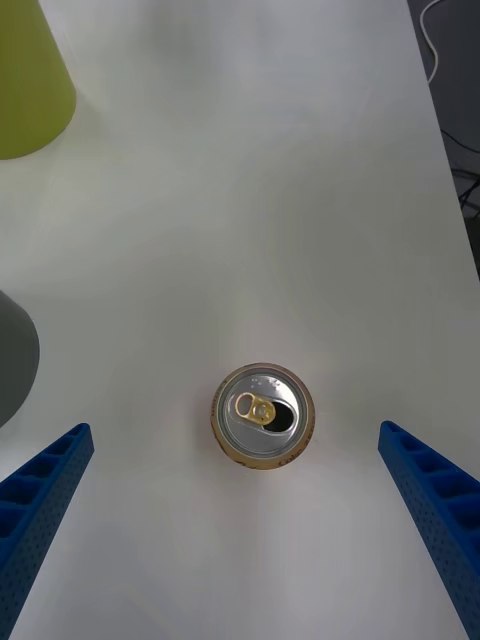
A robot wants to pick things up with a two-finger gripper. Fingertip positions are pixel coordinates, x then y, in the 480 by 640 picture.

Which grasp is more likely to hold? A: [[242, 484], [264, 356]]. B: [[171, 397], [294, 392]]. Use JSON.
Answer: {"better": "A", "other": "finger_hits_object"}

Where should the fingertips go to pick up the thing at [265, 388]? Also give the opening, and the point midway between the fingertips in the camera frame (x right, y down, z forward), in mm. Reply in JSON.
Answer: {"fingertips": [[200, 424], [327, 415]], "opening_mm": 84, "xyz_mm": [17, 65, 261]}

